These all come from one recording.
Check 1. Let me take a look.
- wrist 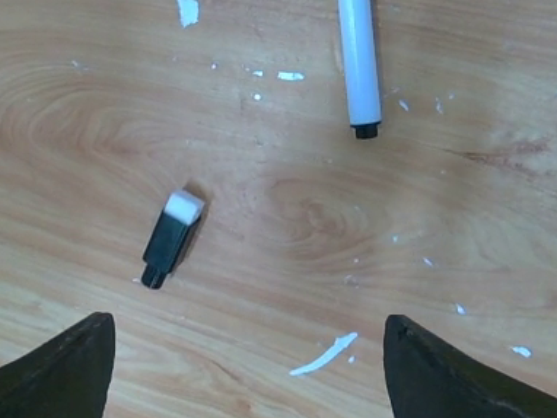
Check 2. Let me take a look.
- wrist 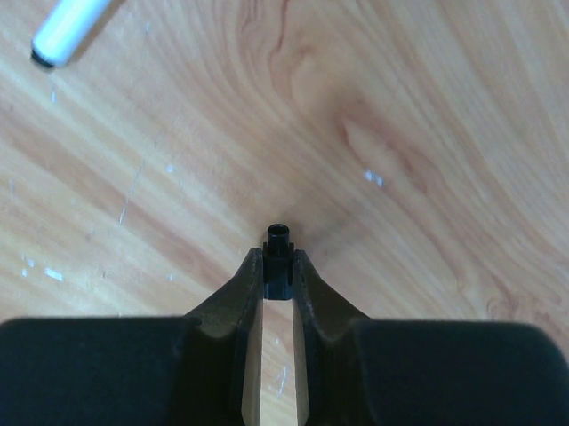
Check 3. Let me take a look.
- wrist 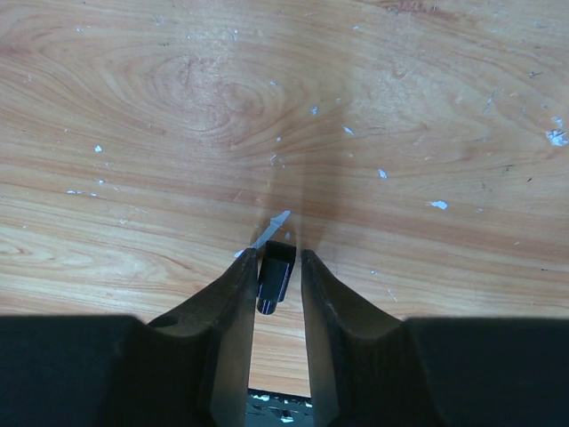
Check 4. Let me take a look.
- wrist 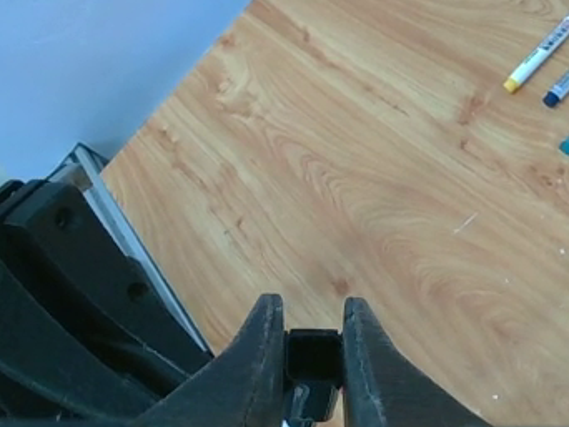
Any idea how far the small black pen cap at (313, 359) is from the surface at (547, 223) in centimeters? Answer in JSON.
{"estimate_cm": 33.2}
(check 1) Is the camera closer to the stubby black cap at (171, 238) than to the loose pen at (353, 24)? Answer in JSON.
{"estimate": false}
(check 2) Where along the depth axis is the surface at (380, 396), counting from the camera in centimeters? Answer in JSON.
{"estimate_cm": 3.3}
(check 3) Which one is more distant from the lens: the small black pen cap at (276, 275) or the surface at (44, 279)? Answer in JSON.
{"estimate": "surface at (44, 279)"}
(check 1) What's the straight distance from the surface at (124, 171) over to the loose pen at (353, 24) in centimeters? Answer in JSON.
{"estimate_cm": 10.1}
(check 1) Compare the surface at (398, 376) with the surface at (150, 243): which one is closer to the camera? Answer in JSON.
{"estimate": "surface at (398, 376)"}
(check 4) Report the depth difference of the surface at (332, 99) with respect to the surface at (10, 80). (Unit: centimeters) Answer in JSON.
{"estimate_cm": -12.0}
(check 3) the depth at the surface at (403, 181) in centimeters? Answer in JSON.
{"estimate_cm": 12.9}
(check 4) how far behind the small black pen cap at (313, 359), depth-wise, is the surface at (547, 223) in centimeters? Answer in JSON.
{"estimate_cm": 28.6}
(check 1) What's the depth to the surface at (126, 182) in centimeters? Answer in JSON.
{"estimate_cm": 21.9}
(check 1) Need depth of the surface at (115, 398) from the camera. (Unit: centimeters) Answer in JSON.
{"estimate_cm": 25.4}
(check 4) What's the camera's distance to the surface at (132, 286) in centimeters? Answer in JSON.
{"estimate_cm": 20.7}
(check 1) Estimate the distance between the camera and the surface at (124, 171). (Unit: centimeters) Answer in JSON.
{"estimate_cm": 21.8}
